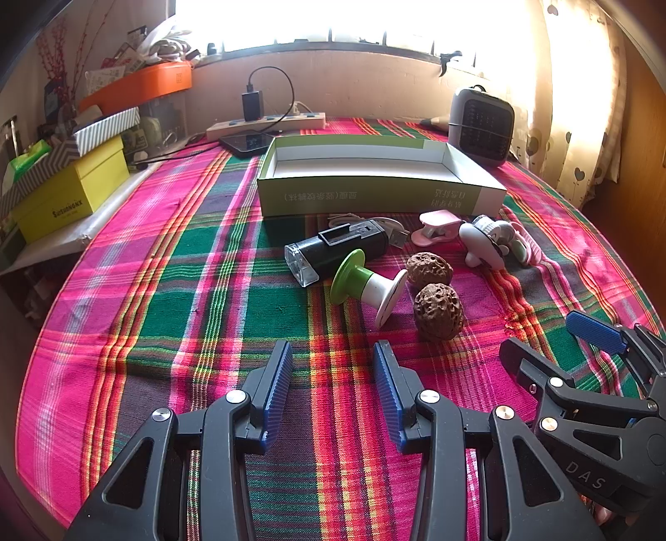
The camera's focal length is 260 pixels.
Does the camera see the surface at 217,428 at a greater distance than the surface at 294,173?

no

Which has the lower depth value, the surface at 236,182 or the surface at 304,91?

surface at 236,182

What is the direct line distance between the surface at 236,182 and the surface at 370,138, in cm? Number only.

18.0

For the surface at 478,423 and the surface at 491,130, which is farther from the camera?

surface at 491,130

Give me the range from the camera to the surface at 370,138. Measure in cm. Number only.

29.7

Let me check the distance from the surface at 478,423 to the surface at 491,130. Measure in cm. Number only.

44.2

